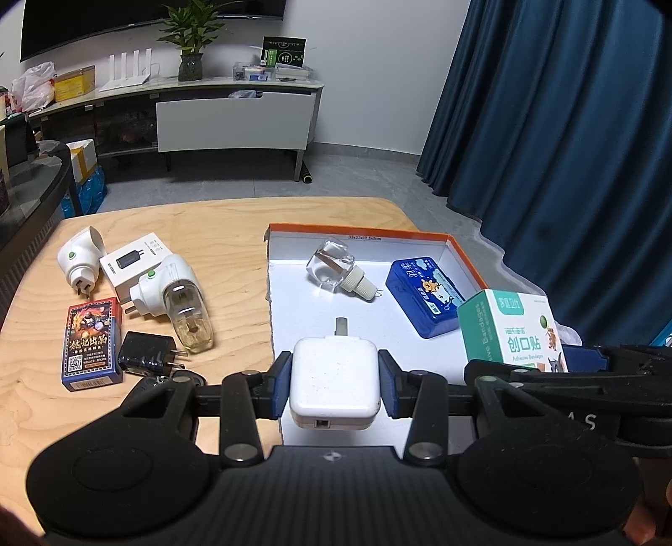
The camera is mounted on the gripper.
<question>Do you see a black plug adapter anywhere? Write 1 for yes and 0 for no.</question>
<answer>1</answer>
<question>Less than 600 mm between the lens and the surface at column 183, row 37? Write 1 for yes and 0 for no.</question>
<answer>0</answer>
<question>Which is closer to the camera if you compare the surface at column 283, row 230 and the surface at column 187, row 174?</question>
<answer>Checking the surface at column 283, row 230 against the surface at column 187, row 174, the one with less depth is the surface at column 283, row 230.</answer>
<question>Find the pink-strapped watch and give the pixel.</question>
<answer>I don't see a pink-strapped watch.</answer>
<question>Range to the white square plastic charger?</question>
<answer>The estimated depth of the white square plastic charger from the camera is 126 mm.</answer>
